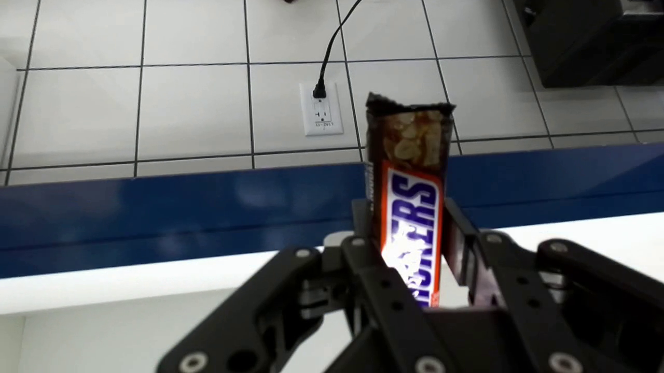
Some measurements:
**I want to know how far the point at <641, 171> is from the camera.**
37.3cm

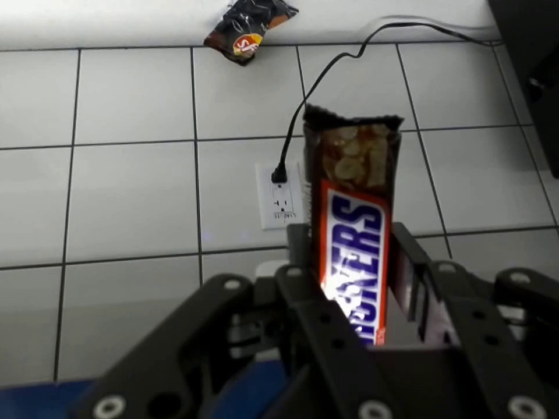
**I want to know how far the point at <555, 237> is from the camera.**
72.9cm

